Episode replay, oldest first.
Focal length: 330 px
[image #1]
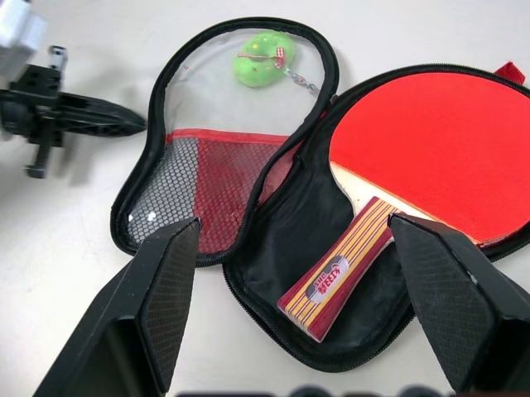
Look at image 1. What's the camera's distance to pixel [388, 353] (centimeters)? ~19.0 centimeters.
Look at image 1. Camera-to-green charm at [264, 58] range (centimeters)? ~32.4 centimeters.
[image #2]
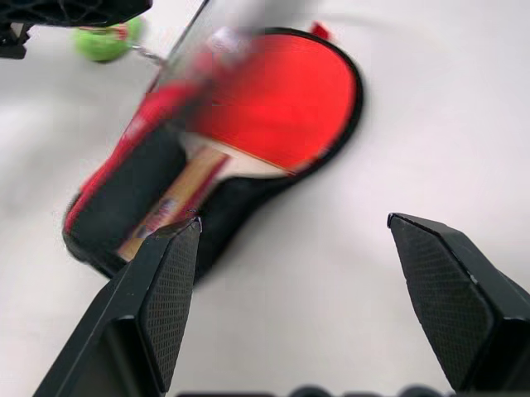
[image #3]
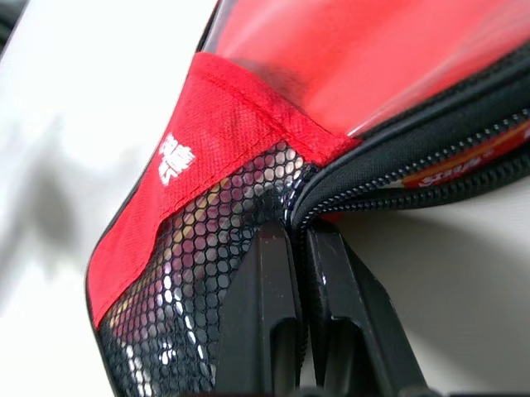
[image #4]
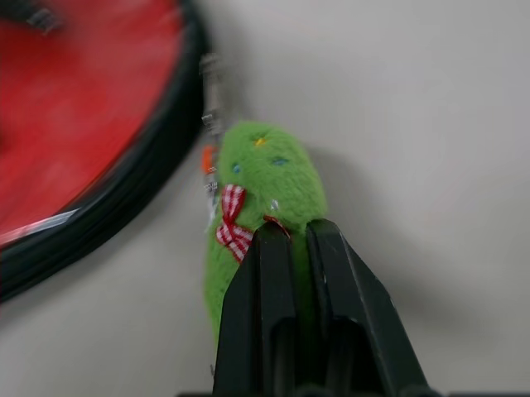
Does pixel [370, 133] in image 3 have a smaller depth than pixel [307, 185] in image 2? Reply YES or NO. YES.
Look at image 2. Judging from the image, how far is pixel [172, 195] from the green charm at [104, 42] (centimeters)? ~19.8 centimeters.
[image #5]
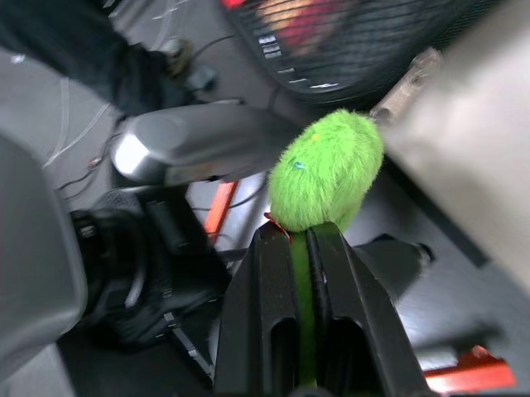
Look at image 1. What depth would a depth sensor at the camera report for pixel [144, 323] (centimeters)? ~6.1 centimeters.
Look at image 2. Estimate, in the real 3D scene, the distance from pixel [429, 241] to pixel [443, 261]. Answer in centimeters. ~0.7 centimeters.
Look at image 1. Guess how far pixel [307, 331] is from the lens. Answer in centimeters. ~19.0 centimeters.
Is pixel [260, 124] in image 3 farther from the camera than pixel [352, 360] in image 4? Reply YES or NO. YES.
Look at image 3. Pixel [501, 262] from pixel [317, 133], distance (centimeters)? ~5.7 centimeters.
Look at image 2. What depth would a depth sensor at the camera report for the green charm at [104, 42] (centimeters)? ~31.5 centimeters.
